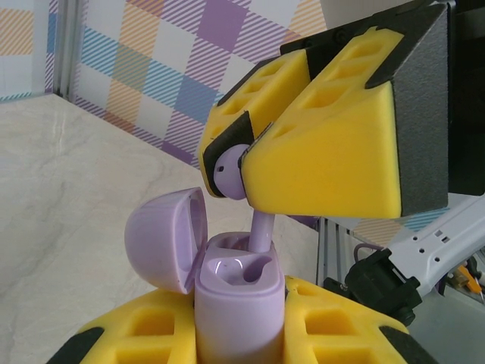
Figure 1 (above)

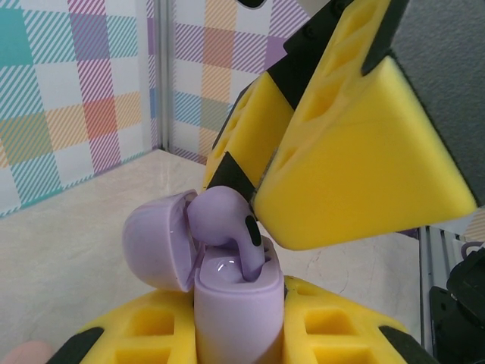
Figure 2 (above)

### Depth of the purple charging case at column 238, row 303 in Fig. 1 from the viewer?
2.2 in.

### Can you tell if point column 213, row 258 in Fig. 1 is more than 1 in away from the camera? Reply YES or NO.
YES.

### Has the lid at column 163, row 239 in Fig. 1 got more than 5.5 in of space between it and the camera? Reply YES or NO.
NO.

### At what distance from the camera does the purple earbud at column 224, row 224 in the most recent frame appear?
2.8 in.

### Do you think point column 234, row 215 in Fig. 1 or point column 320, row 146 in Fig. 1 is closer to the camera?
Point column 320, row 146 in Fig. 1.

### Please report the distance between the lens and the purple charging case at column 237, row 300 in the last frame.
2.4 in.

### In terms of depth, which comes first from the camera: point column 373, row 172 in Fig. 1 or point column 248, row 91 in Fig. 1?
Point column 373, row 172 in Fig. 1.

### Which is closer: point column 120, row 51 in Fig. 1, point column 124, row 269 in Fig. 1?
Point column 124, row 269 in Fig. 1.

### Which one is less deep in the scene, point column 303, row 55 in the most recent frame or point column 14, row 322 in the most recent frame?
Point column 303, row 55 in the most recent frame.

